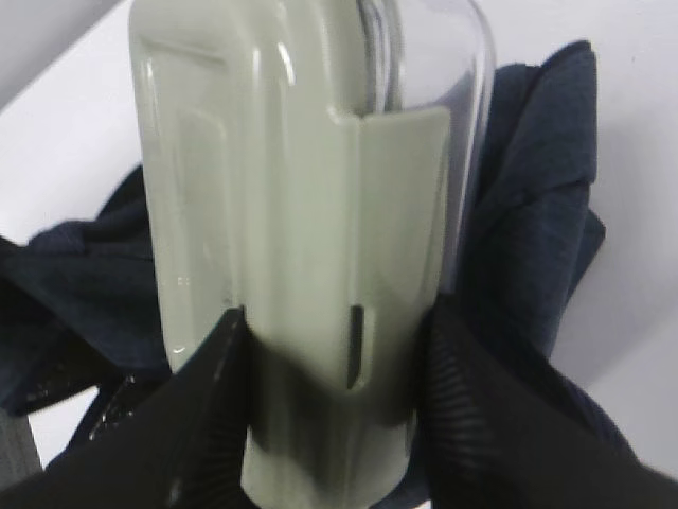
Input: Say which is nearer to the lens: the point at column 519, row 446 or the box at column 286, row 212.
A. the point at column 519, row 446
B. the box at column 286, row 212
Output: A
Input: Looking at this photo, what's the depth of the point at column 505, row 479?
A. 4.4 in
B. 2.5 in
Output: B
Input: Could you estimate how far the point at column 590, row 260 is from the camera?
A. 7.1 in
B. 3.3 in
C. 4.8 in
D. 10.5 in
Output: D
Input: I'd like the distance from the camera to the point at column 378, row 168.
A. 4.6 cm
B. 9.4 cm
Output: B
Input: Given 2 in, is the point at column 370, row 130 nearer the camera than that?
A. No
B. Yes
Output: A
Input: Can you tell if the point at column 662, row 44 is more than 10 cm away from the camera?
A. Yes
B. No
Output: A
